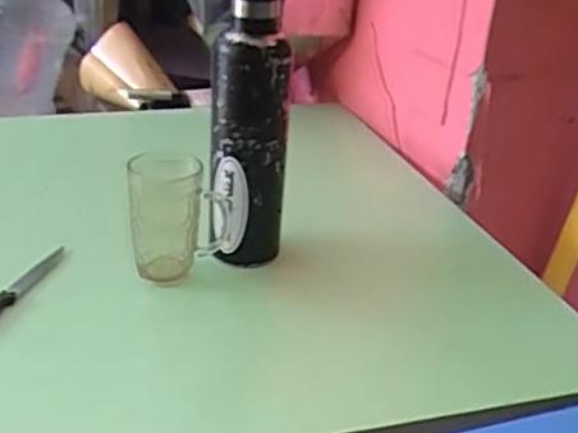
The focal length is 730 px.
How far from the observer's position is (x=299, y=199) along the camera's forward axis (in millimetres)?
1273

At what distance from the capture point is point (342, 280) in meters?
0.83

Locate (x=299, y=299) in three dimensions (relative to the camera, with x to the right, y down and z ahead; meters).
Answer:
(0.012, 0.094, 0.825)

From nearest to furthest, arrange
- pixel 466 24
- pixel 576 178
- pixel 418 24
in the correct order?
pixel 466 24 → pixel 576 178 → pixel 418 24

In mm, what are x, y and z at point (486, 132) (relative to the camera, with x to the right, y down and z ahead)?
(264, -113, 998)

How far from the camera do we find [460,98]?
1.05 m

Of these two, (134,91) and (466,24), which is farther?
(134,91)

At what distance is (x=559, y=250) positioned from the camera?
1081 mm

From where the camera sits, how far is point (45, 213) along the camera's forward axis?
1.20 metres

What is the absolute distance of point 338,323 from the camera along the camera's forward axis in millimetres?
804

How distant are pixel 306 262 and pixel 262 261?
50mm

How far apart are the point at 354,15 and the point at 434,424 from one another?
0.78 meters

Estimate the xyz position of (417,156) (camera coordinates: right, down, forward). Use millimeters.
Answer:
(200, -93, 1153)

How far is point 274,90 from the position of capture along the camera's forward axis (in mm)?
707

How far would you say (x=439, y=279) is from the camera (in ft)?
2.70

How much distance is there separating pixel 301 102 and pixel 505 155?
0.40 metres

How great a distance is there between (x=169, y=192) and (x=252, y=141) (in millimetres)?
100

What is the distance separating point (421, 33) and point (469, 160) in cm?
28.7

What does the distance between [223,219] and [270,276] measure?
90 millimetres

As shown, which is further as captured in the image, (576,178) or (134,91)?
(134,91)

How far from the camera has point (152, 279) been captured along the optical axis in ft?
2.60

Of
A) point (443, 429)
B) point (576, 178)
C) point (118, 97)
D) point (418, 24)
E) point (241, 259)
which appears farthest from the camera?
point (118, 97)

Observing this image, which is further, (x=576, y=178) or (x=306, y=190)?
(x=306, y=190)
